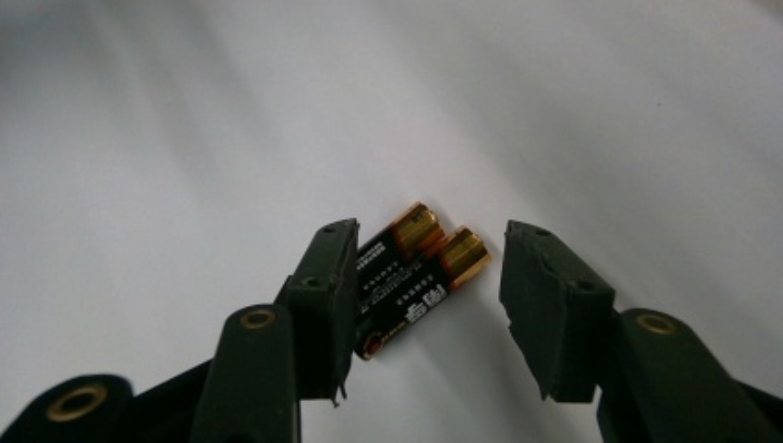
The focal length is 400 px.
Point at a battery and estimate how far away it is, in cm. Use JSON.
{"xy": [407, 298], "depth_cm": 11.5}
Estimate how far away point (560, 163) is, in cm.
13.3
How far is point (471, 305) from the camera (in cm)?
12.5
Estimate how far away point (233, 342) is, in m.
0.059
